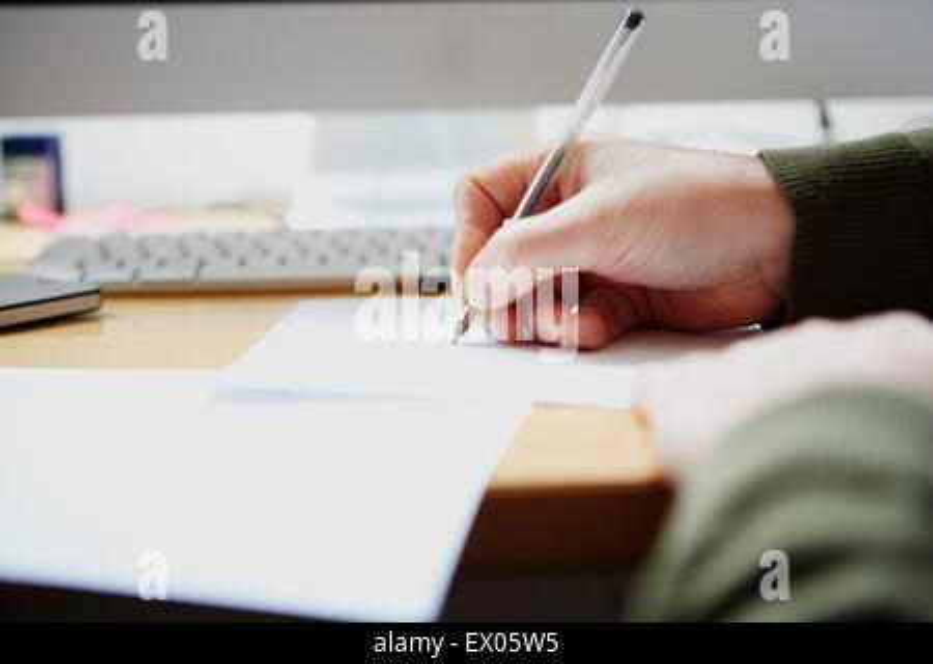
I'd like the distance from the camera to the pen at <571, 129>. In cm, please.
It's 46.4 centimeters away.
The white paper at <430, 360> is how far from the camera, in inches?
Maybe 16.8 inches.
